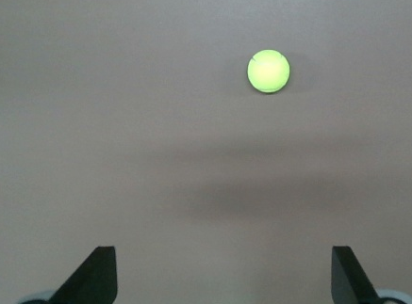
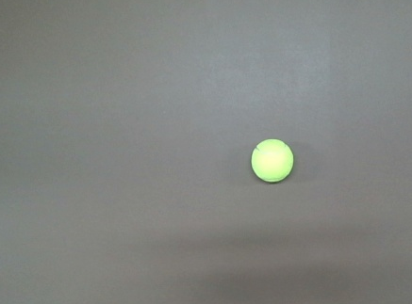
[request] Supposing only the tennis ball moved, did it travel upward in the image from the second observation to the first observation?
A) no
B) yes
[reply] B)
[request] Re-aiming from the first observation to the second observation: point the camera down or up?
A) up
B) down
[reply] A)
